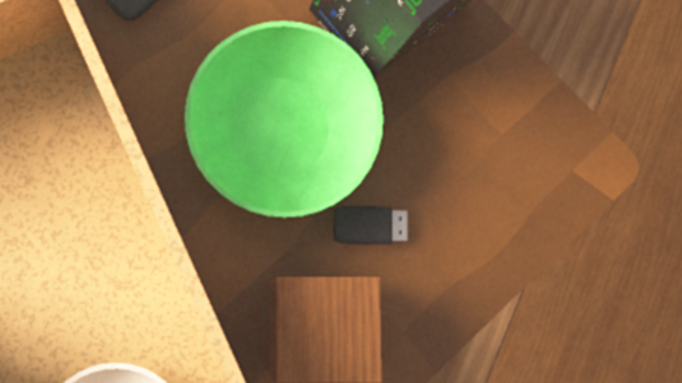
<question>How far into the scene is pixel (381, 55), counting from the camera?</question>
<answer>Close to 67.6 centimeters.</answer>
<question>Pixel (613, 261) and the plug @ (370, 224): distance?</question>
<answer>I get 91.5 centimeters.</answer>
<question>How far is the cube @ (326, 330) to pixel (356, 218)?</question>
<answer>Straight line: 8.9 centimeters.</answer>
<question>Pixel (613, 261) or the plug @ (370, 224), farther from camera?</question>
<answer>That would be pixel (613, 261).</answer>
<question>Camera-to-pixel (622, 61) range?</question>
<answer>It's about 159.4 centimeters away.</answer>
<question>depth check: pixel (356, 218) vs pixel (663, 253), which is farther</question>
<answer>The farther one is pixel (663, 253).</answer>
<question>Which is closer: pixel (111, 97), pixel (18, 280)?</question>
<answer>Closer: pixel (111, 97)</answer>
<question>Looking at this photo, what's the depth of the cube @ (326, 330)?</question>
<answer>It's about 66.3 centimeters away.</answer>
